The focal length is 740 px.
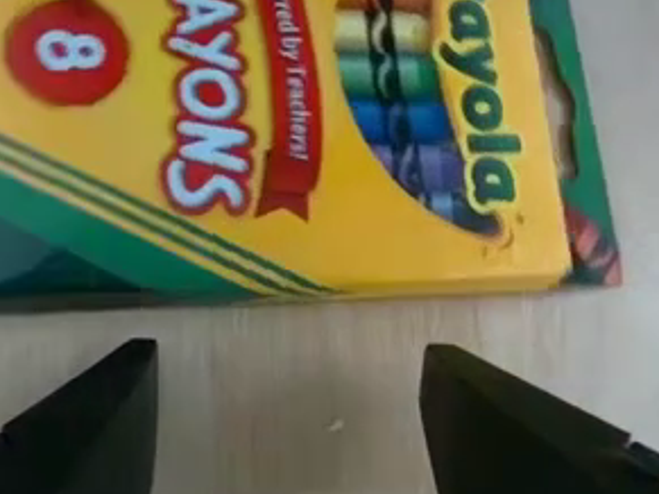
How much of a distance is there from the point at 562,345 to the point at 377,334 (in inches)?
1.29

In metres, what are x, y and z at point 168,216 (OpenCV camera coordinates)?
(-0.024, -0.004, 0.105)

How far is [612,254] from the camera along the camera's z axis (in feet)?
0.442

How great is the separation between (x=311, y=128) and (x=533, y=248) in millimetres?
41

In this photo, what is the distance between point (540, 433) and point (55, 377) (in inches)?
2.53

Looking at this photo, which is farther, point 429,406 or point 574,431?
point 429,406

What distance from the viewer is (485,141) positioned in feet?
0.411

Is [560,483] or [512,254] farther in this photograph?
[512,254]

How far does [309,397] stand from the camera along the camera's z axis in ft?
0.368

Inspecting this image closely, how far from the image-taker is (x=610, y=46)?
0.478 feet

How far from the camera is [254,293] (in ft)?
0.355

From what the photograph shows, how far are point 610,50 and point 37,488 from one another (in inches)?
5.05

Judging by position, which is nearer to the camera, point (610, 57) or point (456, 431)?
point (456, 431)

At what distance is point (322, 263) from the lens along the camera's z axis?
0.112m

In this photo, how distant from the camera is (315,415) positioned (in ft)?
0.367

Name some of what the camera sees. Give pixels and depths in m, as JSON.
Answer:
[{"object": "yellow-green crayon box", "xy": [259, 73], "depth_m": 0.115}]

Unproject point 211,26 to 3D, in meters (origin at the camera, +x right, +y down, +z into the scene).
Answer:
(-0.019, -0.035, 0.114)

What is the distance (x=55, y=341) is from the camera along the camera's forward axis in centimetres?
10.2
